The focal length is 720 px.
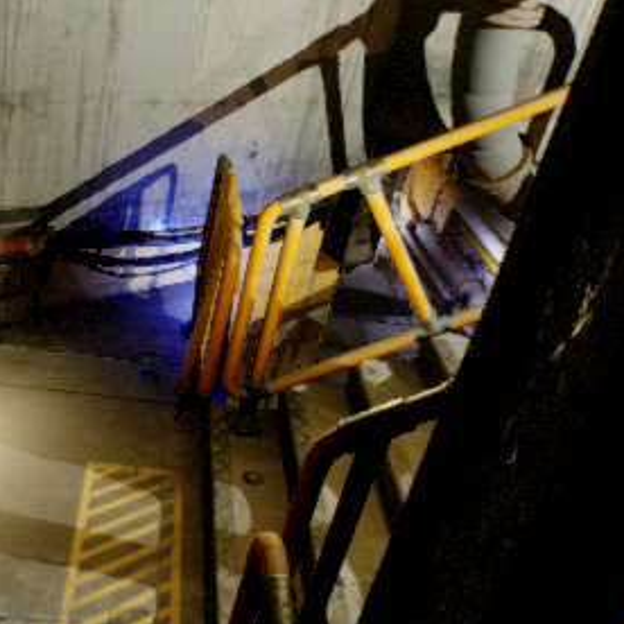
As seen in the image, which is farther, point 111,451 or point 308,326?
point 308,326

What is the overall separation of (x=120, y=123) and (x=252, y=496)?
8.74 ft

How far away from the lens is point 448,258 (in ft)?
70.8

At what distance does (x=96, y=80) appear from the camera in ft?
14.8

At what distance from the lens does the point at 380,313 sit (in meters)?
19.4

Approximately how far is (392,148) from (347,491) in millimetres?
5226

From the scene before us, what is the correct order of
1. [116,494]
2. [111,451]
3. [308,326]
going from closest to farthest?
[116,494] → [111,451] → [308,326]

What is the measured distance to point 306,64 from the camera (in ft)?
18.8

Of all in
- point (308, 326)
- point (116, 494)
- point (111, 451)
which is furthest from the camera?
point (308, 326)

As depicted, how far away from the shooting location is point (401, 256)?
3807mm

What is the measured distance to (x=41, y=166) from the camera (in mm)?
4576

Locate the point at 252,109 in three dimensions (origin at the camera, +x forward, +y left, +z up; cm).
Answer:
(560, 49, 162)

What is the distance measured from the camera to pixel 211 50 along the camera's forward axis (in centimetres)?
503

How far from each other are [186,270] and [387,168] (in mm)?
2900

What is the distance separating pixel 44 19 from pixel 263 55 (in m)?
1.81

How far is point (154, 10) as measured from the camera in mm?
4548

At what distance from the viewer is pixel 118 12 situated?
4.38 m

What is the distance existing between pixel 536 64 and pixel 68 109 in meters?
4.32

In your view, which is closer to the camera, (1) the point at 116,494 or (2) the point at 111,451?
(1) the point at 116,494

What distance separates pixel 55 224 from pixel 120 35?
1.38m

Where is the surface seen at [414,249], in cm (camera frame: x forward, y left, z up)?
(2308, -315, 206)

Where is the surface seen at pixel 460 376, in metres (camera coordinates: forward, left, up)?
(1.50, -0.29, -0.12)
